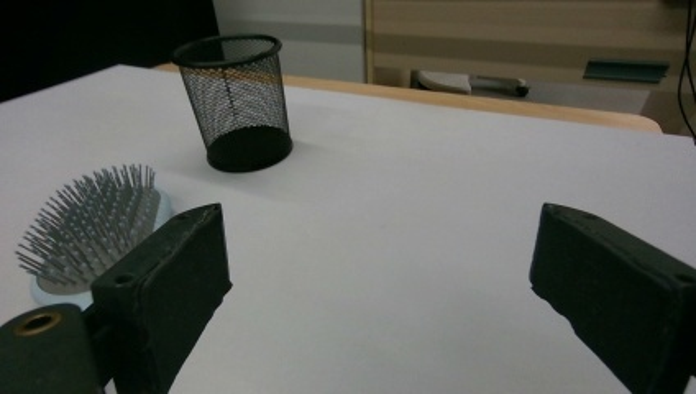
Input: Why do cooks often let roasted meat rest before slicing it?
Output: Resting helps the meat keep more of its juices when it is cut.
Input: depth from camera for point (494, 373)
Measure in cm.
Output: ~16.5cm
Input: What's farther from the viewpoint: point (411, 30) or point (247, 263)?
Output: point (411, 30)
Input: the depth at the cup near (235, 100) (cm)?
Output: ~28.4cm
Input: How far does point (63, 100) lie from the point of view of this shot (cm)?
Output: ~50.1cm
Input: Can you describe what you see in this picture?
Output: A black mesh container and a hairbrush with grey bristles are on a white tabletop, with my two dark gripper fingers in the foreground.
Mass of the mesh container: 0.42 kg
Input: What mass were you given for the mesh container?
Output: The mesh container's mass is given as 0.42 kg.
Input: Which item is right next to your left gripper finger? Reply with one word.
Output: Hairbrush
